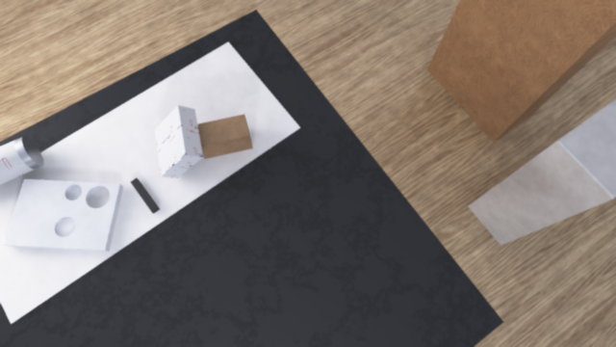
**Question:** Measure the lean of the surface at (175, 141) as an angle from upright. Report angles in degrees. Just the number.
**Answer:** 44

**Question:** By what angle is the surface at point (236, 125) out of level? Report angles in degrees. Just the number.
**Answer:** 0

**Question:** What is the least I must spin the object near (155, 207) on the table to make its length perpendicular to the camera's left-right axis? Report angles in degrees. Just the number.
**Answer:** 41

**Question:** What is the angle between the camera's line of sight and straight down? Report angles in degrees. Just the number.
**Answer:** 21

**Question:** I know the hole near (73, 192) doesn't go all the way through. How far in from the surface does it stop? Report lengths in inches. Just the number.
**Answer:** 0.4

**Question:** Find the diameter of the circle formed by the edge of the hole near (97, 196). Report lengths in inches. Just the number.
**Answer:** 1.9

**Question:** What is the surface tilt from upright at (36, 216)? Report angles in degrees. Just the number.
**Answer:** 90

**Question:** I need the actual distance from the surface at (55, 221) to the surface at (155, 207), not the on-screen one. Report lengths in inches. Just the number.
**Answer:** 7.6

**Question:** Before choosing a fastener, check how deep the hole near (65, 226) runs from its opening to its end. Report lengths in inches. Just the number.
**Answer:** 0.2

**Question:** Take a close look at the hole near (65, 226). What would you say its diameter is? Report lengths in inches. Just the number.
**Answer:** 1.6

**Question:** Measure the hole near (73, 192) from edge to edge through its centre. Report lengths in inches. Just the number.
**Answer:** 1.3

